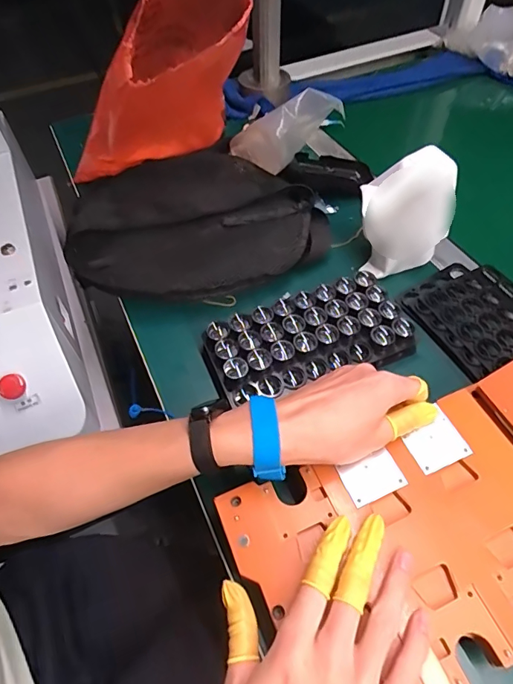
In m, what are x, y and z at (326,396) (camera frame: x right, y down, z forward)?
(0.052, 0.041, 0.336)

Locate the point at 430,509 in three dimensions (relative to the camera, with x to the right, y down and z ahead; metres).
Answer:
(0.128, 0.122, 0.330)

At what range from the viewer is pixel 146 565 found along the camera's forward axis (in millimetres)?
516

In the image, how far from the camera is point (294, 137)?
0.554 m

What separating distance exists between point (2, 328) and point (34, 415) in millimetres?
111

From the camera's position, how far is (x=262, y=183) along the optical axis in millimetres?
542

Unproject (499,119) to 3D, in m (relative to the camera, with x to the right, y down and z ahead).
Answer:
(0.460, -0.423, 0.826)

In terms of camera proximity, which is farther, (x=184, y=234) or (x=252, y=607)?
(x=184, y=234)

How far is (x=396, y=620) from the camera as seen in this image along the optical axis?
27.7 centimetres

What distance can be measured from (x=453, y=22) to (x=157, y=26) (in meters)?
0.720

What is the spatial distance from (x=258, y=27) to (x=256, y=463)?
0.678m

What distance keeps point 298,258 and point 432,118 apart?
0.741 metres

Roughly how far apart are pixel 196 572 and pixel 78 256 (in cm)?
38.7

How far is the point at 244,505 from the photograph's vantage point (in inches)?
13.21

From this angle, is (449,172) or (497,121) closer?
(449,172)

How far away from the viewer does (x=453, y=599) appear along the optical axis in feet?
0.979

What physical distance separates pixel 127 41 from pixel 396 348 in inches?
15.03

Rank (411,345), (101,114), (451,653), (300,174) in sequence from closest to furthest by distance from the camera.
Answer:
(451,653)
(411,345)
(101,114)
(300,174)

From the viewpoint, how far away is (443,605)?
29.8cm

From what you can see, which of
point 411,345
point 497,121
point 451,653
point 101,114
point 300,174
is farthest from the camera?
point 497,121

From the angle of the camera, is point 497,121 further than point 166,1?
Yes

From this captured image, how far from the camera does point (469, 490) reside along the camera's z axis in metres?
0.337

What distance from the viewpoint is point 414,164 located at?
0.445 meters
